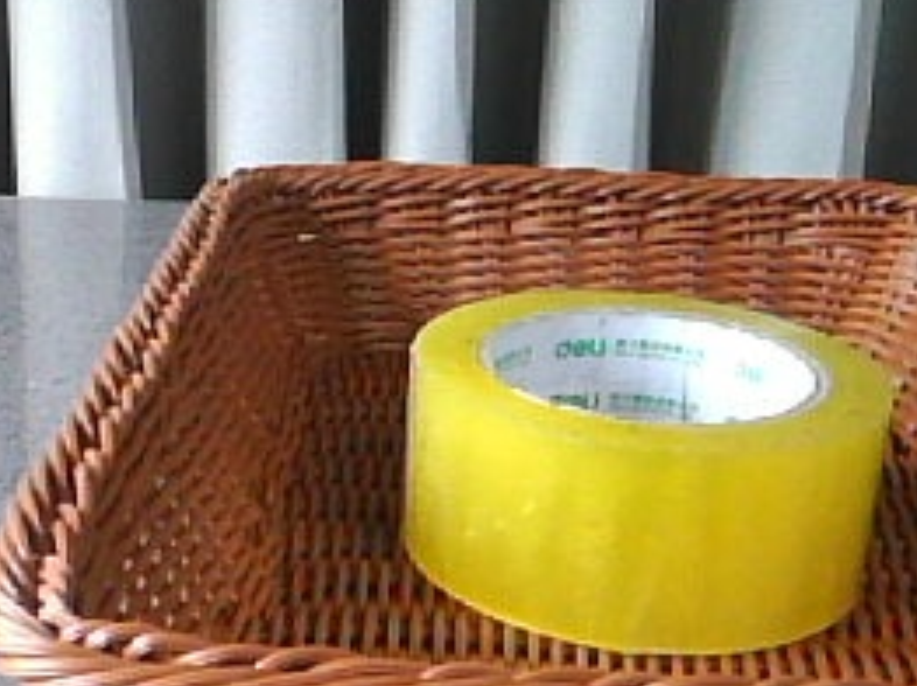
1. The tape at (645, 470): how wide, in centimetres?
approximately 10.4 cm
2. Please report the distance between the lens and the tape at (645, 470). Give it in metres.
approximately 0.360 m
